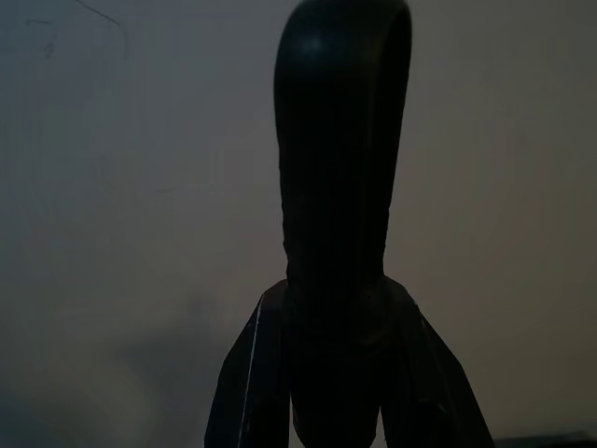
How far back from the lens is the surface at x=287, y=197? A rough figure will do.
~0.06 m.
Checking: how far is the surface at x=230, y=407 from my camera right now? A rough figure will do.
~0.06 m.
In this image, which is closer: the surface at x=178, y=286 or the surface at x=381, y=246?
The surface at x=381, y=246.
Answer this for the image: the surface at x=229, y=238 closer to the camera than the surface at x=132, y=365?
Yes.
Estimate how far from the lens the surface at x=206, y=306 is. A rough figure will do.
~0.34 m.
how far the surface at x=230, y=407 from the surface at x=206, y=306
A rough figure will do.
~0.29 m.
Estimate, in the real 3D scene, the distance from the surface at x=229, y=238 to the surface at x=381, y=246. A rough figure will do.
~0.25 m.
